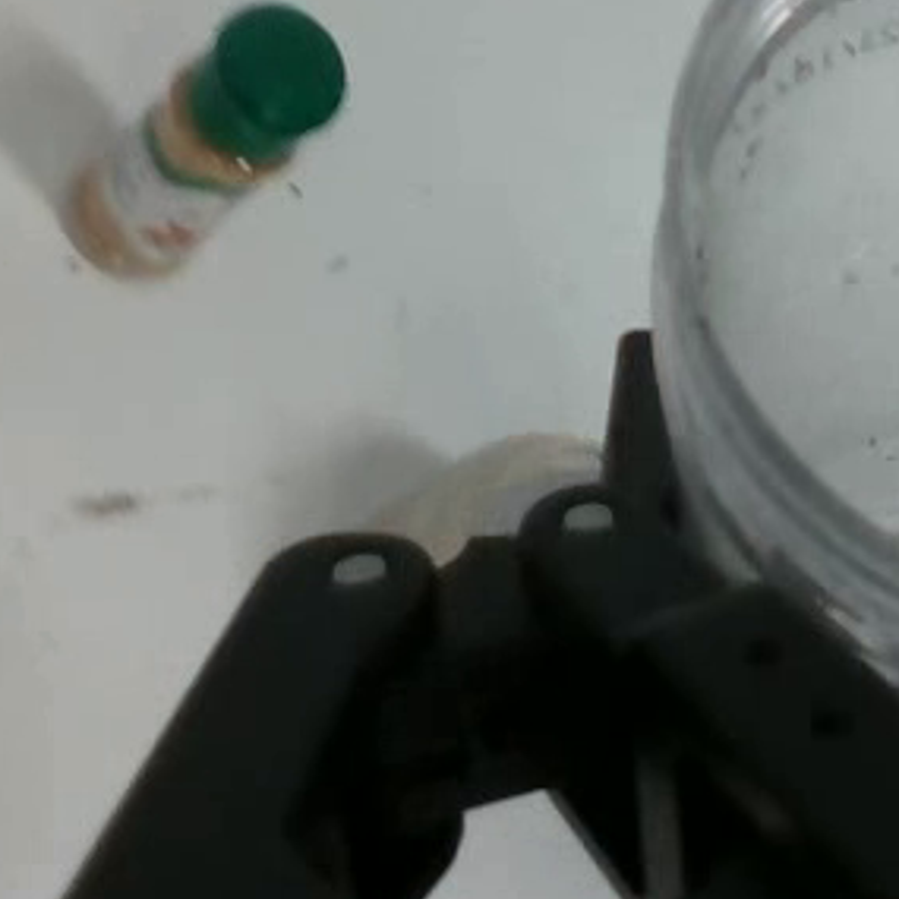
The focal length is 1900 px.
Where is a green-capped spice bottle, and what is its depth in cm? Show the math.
Position in the image: (241, 105)
Edge pixels: (162, 102), (251, 187)
Size in pixels = √((251 − 162)² + (187 − 102)²) = 123 px
Physical size ≈ 3.1 cm
Distance from the camera = focal length × physical size / size in pixels = 1900 × 3.1 / 123 = 47.9 cm
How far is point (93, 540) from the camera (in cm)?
50.5
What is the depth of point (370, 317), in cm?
58.8
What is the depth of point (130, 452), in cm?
52.2
